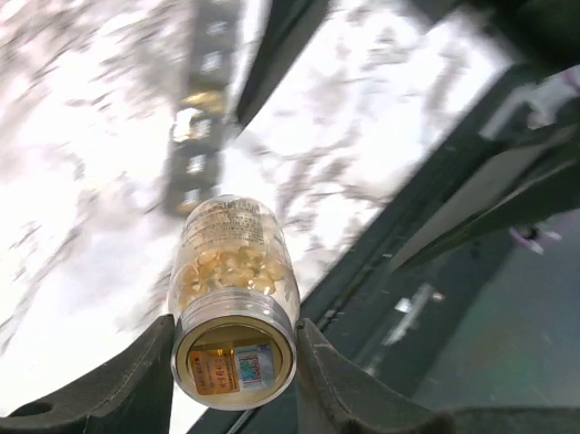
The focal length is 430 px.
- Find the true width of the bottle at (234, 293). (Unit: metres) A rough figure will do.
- About 0.05 m
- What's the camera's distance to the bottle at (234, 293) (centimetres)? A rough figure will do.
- About 14 cm
